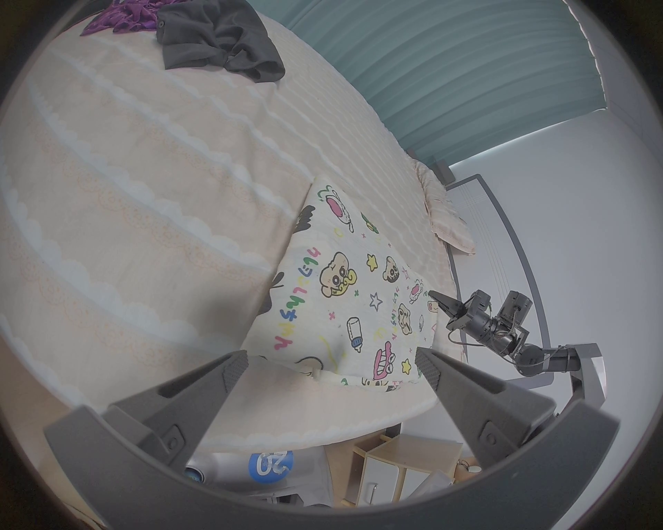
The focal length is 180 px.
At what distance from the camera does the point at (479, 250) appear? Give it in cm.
90.1 cm
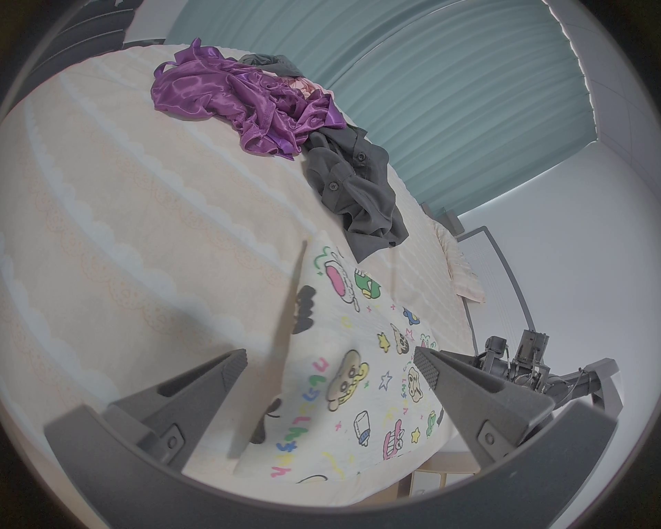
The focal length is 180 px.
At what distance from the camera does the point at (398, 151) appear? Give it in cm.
126.3 cm
